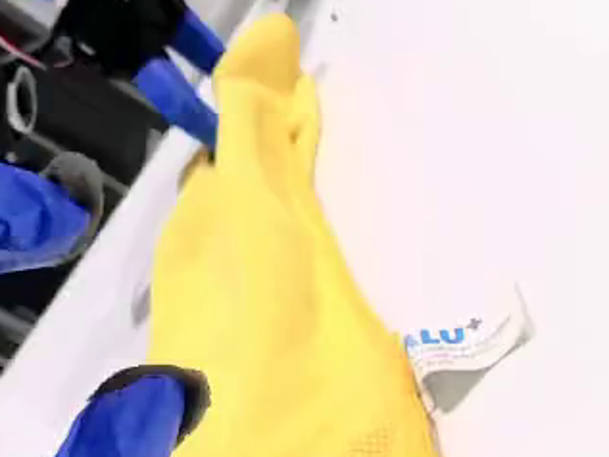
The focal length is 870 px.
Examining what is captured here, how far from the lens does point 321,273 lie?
0.932ft

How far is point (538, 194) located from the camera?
24.1cm

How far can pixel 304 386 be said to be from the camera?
9.43 inches

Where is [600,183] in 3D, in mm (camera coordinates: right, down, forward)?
(73, -11, 223)

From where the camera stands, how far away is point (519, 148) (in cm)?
26.1

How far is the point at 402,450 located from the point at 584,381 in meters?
0.04

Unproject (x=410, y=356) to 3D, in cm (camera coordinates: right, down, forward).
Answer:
(2.7, 3.3, 22.3)

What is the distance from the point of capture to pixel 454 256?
25.7 centimetres

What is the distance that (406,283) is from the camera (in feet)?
0.89

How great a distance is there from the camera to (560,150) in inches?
9.62

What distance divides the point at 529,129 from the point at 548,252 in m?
0.05

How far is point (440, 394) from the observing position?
8.91 inches

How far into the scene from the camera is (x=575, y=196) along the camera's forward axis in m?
0.23

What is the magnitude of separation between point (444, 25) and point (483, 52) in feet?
0.15

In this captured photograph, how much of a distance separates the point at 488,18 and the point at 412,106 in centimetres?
4.1

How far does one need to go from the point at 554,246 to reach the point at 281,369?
8.1cm

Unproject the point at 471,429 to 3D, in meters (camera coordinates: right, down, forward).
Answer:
(0.040, 0.049, 0.210)
